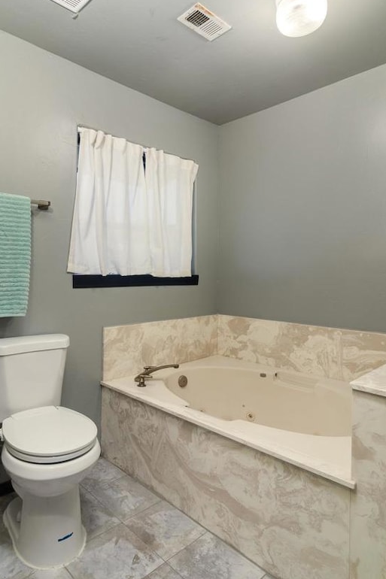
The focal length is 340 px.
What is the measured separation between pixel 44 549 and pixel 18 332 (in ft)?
3.28

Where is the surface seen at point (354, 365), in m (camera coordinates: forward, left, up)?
(2.16, -1.00, -0.47)

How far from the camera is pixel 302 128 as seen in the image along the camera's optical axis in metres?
2.38

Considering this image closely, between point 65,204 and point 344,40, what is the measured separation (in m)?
1.73

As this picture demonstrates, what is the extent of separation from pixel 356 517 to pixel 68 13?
2.41 metres

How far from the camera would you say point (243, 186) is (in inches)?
108

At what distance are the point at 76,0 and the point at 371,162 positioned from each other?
1.75m

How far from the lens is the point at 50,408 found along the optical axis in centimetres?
170

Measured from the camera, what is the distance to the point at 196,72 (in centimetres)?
210

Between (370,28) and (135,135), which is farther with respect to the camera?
(135,135)

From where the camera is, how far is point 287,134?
8.08ft

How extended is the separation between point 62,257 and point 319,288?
5.42 feet

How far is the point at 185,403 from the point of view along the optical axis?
6.19ft

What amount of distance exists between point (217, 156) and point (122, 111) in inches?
37.5

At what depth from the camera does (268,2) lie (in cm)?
157

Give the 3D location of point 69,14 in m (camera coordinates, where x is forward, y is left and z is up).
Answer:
(1.62, 0.59, 1.31)

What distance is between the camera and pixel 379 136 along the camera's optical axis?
6.71ft

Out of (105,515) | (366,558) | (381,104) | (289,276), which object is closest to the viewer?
(366,558)

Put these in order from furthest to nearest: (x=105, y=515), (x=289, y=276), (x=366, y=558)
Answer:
(x=289, y=276) > (x=105, y=515) > (x=366, y=558)

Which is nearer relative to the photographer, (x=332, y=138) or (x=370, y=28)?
(x=370, y=28)

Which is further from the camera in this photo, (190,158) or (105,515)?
(190,158)

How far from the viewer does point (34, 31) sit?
1741 mm

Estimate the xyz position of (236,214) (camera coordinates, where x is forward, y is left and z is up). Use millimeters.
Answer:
(2813, -350, 608)
